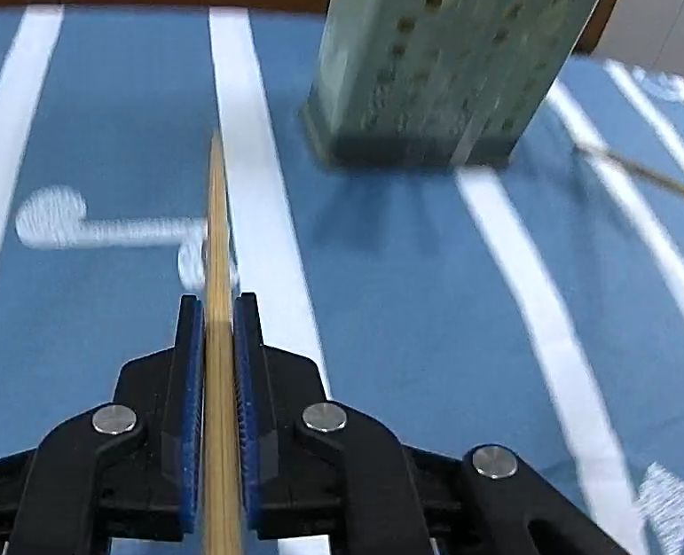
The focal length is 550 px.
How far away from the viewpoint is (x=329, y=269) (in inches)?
9.65

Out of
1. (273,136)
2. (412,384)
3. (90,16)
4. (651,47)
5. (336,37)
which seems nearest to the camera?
(412,384)

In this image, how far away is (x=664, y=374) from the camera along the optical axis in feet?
0.856

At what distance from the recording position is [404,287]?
0.820 ft

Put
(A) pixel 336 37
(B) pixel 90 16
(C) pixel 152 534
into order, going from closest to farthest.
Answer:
(C) pixel 152 534 → (A) pixel 336 37 → (B) pixel 90 16

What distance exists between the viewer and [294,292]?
23.3cm

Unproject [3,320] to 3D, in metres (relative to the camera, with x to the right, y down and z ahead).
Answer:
(-0.128, 0.022, 0.183)

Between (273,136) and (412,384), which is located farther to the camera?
(273,136)

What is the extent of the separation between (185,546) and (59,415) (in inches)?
2.52

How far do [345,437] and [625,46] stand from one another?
216.8 centimetres

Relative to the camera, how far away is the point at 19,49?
0.904ft

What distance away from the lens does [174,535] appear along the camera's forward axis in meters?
0.069

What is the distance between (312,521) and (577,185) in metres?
0.323

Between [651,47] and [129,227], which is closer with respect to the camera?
[129,227]

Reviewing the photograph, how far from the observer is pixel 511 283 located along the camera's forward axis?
0.886 ft

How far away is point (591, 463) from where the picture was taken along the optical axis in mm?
219

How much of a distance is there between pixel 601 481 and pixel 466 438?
74mm

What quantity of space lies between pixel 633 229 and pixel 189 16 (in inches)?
13.31

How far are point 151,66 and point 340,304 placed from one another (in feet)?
0.620

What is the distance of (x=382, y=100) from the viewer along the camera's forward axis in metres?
0.257

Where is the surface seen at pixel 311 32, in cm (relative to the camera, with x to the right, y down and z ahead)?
(-1.7, -17.3, 36.3)

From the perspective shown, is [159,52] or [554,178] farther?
[554,178]

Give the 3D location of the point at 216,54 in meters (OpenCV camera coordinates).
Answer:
(-0.078, -0.141, 0.320)
